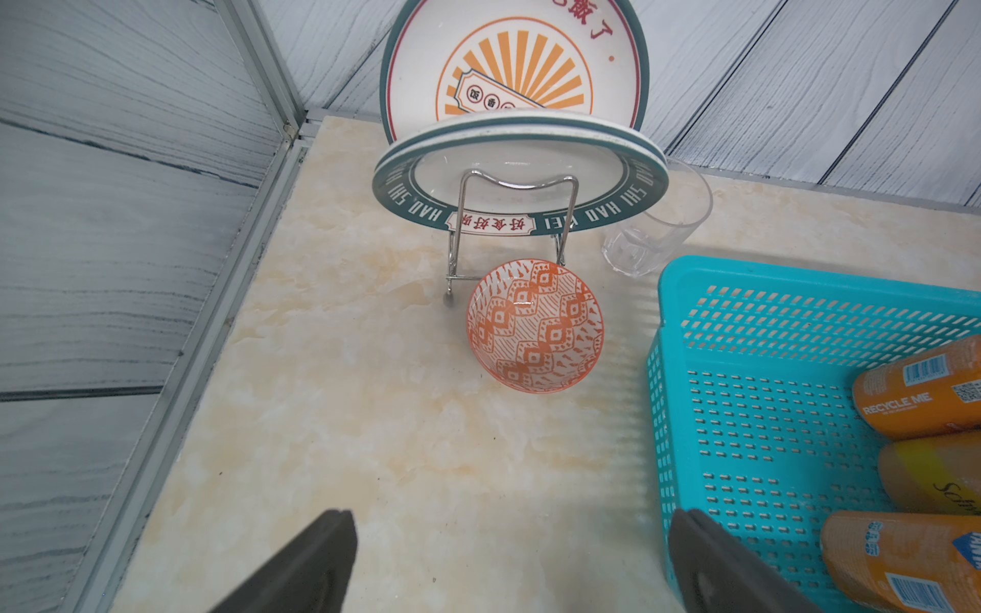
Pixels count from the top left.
The camera's distance to the orange can located at <890, 388> comes out to 305 mm.
Compared with the fingertips, the orange can located at <890, 388> sits off to the side by 346 mm right.
Laterally, the orange patterned bowl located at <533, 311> lies away from the gripper tips by 30 mm right.
The basket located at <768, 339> is positioned to the gripper's right.
The approach-axis offset between the TCP and the orange patterned bowl is 239 mm.
